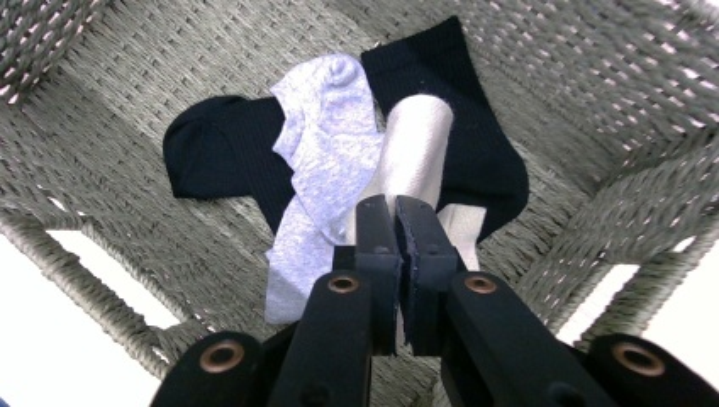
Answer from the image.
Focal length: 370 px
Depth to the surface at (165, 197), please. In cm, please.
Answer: Maybe 27.3cm.
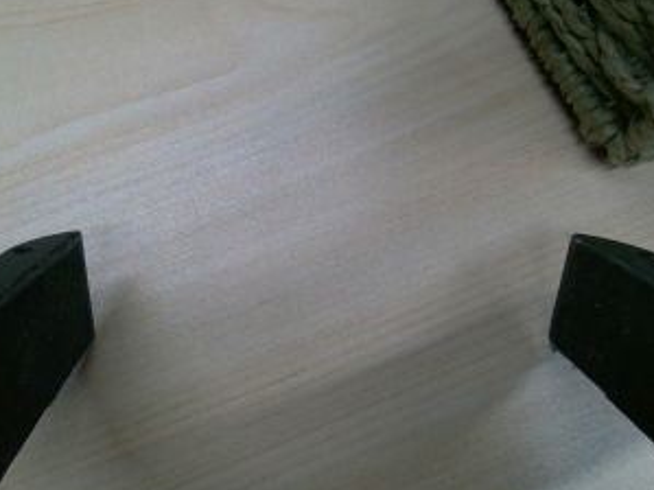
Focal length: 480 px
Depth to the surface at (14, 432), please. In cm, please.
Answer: Maybe 6.1cm.
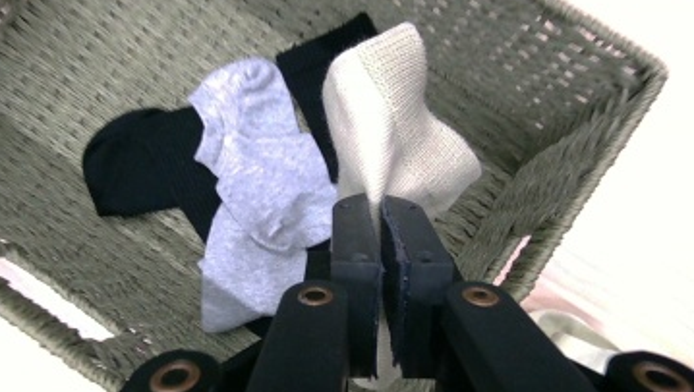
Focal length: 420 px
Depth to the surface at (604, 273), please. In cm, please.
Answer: Maybe 30.2cm.
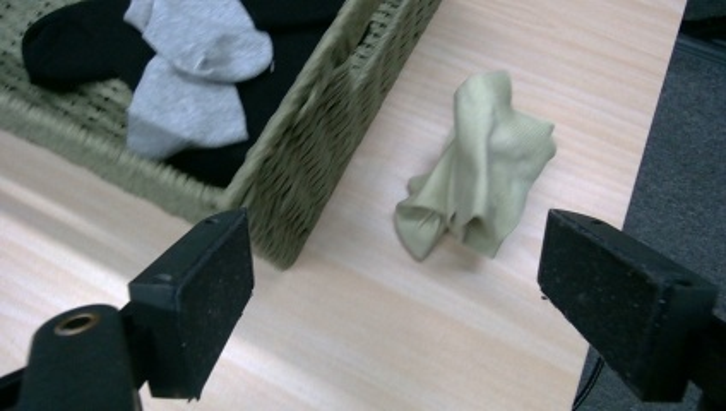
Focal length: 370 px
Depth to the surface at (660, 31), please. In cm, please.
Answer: Maybe 28.4cm.
